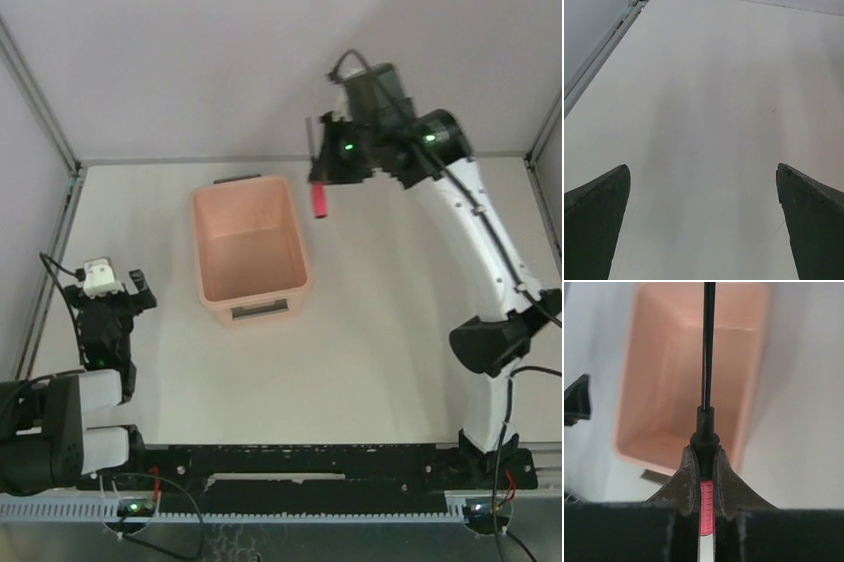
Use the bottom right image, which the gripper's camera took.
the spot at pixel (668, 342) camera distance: 0.48 meters
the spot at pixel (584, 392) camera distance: 0.47 meters
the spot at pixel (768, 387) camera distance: 0.45 meters
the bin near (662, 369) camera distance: 0.49 meters
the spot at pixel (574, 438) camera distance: 0.63 meters
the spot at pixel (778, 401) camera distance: 0.44 meters
